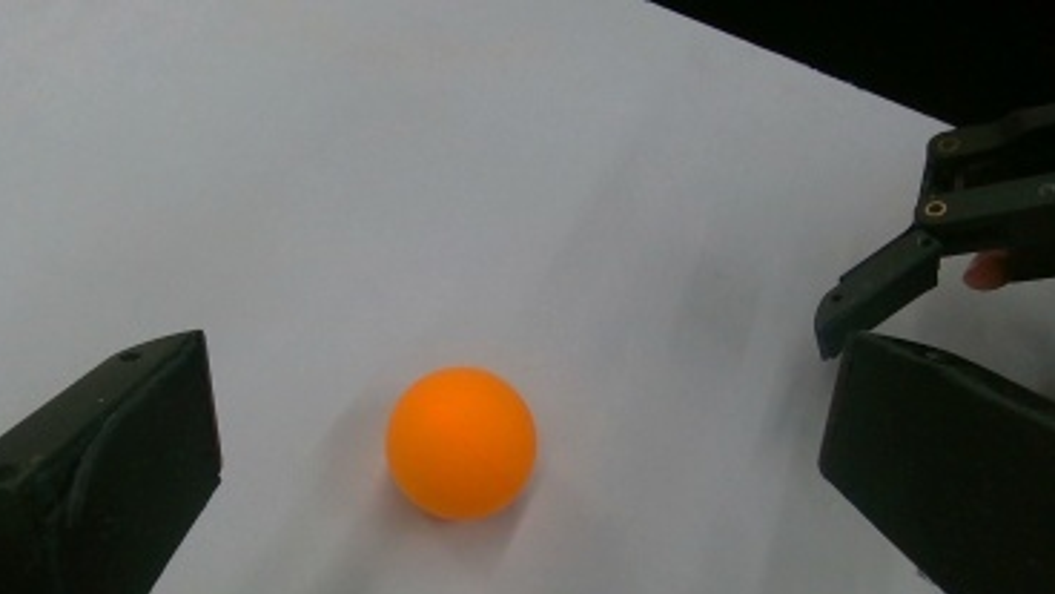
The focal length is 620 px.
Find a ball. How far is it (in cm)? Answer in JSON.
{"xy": [462, 443], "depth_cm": 15.0}
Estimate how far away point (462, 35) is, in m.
0.297
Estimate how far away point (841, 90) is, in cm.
32.2
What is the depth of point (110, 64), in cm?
25.1
